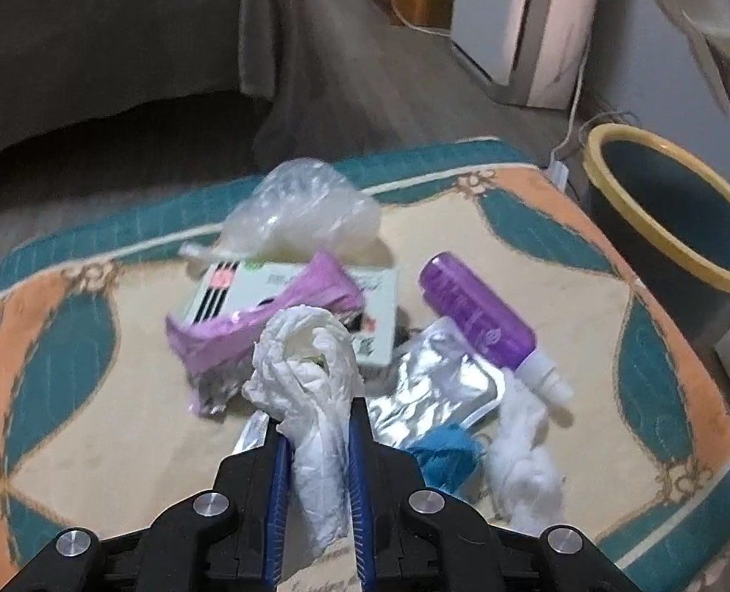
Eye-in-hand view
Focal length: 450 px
How do the spot at pixel [92, 235] and the spot at pixel [281, 78] compare, which is closer to the camera?
1) the spot at pixel [92, 235] 2) the spot at pixel [281, 78]
=> 1
Find the depth of the spot at pixel [195, 72].
1) 64 centimeters 2) 44 centimeters
=> 1
camera to the spot at pixel [639, 283] distance pls
1) 33 centimeters 2) 67 centimeters 3) 16 centimeters 4) 8 centimeters
=> 1
Measure how far the spot at pixel [281, 78] and the spot at pixel [92, 235] are from each other.
1) 12 centimeters 2) 24 centimeters 3) 97 centimeters 4) 49 centimeters
=> 4
Give me the range from the camera to the spot at pixel [625, 428].
1) 25 centimeters 2) 17 centimeters 3) 36 centimeters 4) 54 centimeters
=> 1
So how far away from us is the spot at pixel [542, 102] in this picture?
1) 37 centimeters 2) 22 centimeters 3) 105 centimeters 4) 62 centimeters
=> 3
Kindly provide the distance between the spot at pixel [639, 283] and the spot at pixel [625, 428].
1) 14 centimeters 2) 6 centimeters 3) 9 centimeters 4) 22 centimeters
=> 1
